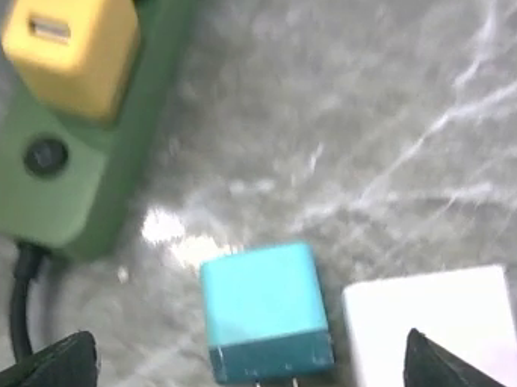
Which direction of camera yaw, right or left, would take the yellow plug farther from the middle of the image? Answer in JSON.
Answer: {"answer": "right"}
To set a cup down as far from the yellow plug as possible, which side of the image should it go on, left or right? Answer in JSON.
Answer: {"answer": "right"}
